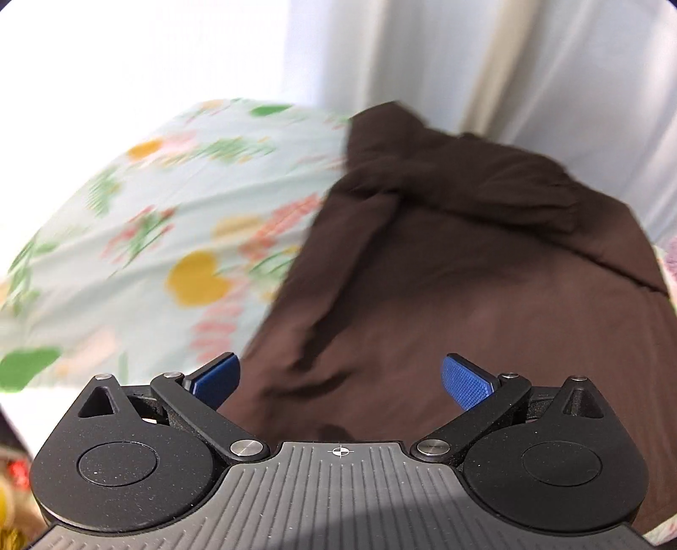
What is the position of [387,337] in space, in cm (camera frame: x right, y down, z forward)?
(3.7, 4.8, 24.2)

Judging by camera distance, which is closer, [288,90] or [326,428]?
[326,428]

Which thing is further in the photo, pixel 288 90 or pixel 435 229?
pixel 288 90

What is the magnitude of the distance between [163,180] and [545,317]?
0.508 metres

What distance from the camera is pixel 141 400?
0.253 ft

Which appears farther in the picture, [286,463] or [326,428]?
[326,428]

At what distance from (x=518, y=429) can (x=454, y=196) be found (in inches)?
12.79

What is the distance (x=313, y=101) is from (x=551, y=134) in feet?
1.712

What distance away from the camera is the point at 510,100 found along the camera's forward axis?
1.576 ft

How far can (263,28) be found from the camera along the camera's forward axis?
488 mm

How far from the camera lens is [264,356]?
211 mm

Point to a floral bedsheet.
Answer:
(148, 220)

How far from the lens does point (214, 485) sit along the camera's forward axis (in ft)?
0.157

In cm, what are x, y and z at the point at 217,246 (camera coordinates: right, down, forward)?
(-12.6, -3.2, 30.8)

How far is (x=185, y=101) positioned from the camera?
24.66 inches

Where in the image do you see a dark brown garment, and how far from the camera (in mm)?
(466, 275), 293 mm

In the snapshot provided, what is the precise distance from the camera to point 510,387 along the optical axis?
0.082 meters

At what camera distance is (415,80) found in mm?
534

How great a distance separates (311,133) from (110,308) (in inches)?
15.81
